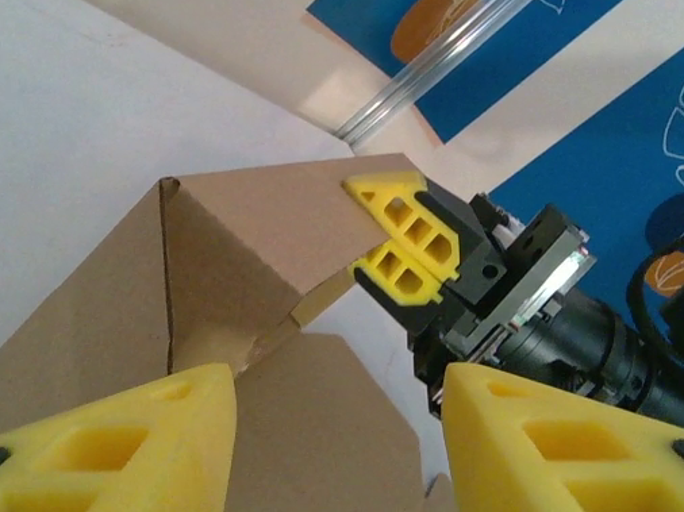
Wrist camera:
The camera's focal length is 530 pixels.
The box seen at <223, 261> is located 6 cm from the end effector's fingertips.
